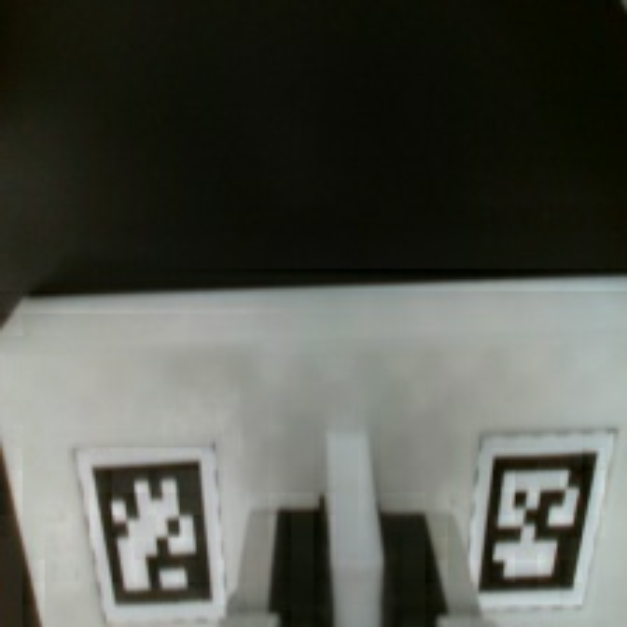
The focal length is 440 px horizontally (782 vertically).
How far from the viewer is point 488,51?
0.080 m

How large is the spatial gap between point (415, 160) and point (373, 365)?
0.98 inches

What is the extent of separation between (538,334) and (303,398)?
0.040 meters

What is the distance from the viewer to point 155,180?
85 mm

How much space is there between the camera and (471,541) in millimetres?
83

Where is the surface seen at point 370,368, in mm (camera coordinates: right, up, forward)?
(9, -6, 75)

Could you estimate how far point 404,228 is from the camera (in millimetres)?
86

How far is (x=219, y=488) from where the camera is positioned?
80mm

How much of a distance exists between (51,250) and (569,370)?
0.097 m

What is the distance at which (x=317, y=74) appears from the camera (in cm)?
8.0

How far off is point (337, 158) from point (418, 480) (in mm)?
37

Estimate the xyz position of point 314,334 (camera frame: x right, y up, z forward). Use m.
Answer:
(-0.001, -0.002, 0.074)

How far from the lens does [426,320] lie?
0.075 meters

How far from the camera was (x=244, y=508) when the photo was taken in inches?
3.18

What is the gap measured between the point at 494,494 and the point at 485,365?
15mm

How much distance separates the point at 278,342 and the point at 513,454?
1.70 inches

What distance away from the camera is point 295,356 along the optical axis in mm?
75

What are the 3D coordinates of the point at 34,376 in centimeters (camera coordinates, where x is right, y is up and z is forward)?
(-4.8, -0.6, 7.5)
